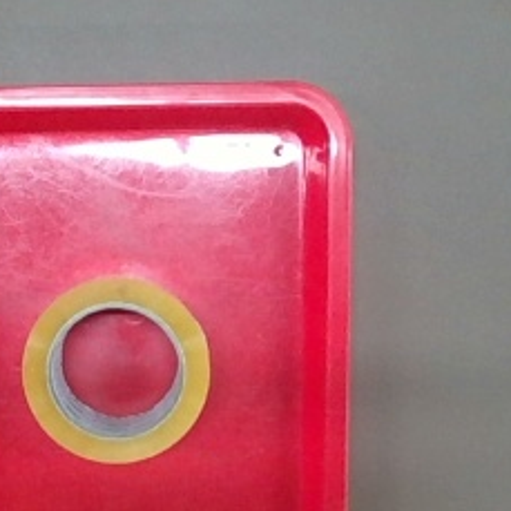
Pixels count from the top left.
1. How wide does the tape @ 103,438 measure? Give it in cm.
11.0 cm
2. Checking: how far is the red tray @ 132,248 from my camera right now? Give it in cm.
55.1 cm
